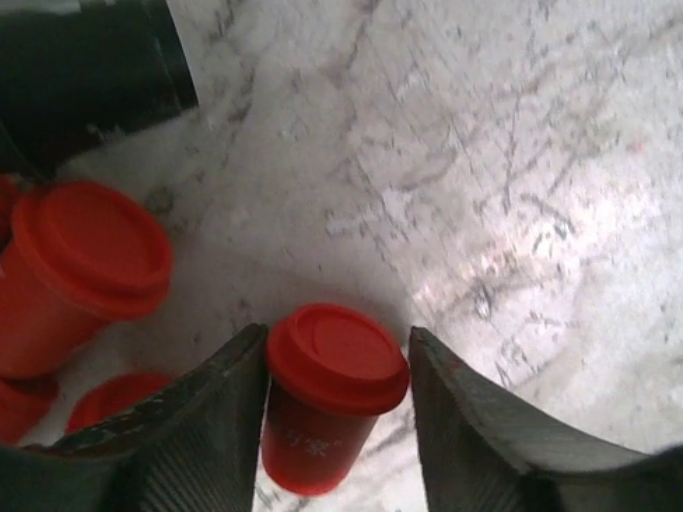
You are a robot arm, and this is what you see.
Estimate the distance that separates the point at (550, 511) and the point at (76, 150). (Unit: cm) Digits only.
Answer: 10.7
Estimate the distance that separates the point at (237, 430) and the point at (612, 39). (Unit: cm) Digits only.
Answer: 12.9
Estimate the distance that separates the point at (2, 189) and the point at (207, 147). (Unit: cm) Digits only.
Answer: 4.7
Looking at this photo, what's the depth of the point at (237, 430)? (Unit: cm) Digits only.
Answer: 10.3
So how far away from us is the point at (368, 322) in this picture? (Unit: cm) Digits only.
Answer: 14.5
